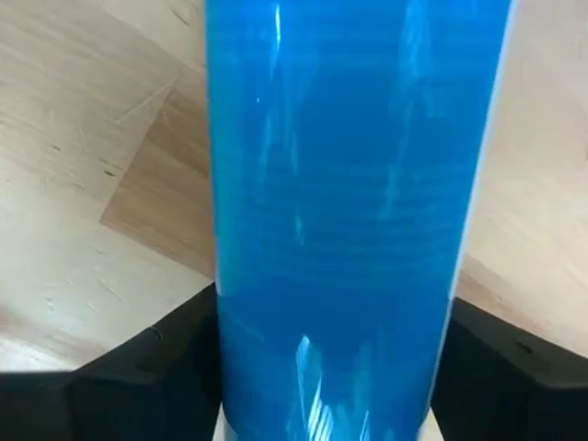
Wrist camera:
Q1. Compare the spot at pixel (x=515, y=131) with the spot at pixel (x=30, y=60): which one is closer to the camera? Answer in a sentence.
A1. Checking the spot at pixel (x=515, y=131) against the spot at pixel (x=30, y=60), the one with less depth is the spot at pixel (x=30, y=60).

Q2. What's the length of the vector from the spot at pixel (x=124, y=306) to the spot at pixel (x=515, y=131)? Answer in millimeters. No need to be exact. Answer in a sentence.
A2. Between the spot at pixel (x=124, y=306) and the spot at pixel (x=515, y=131), the distance is 98 mm.

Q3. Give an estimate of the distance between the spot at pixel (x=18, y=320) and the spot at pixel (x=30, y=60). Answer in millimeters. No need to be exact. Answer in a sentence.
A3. A straight line from the spot at pixel (x=18, y=320) to the spot at pixel (x=30, y=60) would be 55 mm long.

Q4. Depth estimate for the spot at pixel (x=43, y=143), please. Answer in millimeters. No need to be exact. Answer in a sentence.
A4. From where the picture was taken, the spot at pixel (x=43, y=143) is about 73 mm away.

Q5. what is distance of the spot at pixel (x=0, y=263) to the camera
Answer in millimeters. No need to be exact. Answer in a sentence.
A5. Relative to the camera, the spot at pixel (x=0, y=263) sits at a depth of 80 mm.

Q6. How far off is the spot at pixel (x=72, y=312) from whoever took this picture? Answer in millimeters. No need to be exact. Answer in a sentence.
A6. In camera coordinates, the spot at pixel (x=72, y=312) has a depth of 87 mm.

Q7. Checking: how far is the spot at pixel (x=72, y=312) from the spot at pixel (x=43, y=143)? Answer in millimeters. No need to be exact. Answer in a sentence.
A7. Measured point to point, the spot at pixel (x=72, y=312) and the spot at pixel (x=43, y=143) are 38 mm apart.

